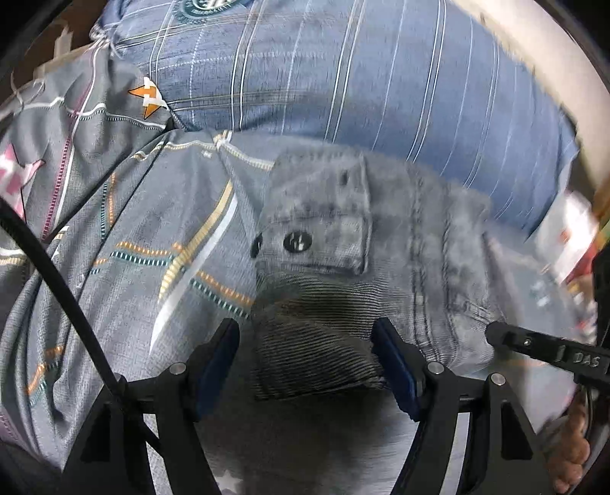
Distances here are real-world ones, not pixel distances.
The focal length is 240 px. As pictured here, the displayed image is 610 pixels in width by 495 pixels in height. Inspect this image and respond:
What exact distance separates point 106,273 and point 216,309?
0.308ft

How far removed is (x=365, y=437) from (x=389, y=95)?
431 mm

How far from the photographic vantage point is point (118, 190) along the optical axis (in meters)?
0.18

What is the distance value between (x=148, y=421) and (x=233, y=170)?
0.23 m

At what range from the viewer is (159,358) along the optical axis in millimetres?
100

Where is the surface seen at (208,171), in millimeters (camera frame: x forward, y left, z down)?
(221, 101, -95)

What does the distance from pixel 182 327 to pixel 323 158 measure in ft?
0.50

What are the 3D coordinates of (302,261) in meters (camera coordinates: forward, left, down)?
(0.122, 0.000, 0.001)

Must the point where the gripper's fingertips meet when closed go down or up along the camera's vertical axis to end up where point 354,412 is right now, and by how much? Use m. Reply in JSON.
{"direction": "down", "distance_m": 0.057}

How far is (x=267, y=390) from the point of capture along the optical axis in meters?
0.09

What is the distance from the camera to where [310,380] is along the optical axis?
0.09 m

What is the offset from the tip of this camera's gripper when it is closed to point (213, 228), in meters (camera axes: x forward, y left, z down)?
(0.041, 0.070, -0.059)

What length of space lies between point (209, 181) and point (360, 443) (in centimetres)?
24.9

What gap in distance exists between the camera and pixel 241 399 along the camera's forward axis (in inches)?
4.25

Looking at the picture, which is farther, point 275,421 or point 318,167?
point 318,167

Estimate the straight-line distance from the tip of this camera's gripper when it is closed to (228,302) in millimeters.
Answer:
49

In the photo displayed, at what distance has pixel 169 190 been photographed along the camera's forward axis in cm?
19.8

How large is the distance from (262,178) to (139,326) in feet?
0.58

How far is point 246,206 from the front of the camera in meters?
0.20

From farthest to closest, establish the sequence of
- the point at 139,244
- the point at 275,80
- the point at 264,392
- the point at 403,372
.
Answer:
the point at 275,80 → the point at 139,244 → the point at 264,392 → the point at 403,372

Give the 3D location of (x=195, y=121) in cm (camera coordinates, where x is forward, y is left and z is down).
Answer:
(30.9, 18.0, -23.2)

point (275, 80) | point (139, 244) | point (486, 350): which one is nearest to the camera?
point (486, 350)

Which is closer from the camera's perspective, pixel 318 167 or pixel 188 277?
pixel 188 277

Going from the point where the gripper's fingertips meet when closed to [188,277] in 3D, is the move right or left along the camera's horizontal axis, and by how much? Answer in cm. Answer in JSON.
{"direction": "left", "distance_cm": 7.3}

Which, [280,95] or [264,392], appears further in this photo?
[280,95]

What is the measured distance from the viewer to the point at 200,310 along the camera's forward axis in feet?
0.43

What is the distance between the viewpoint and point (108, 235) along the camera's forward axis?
14.8cm
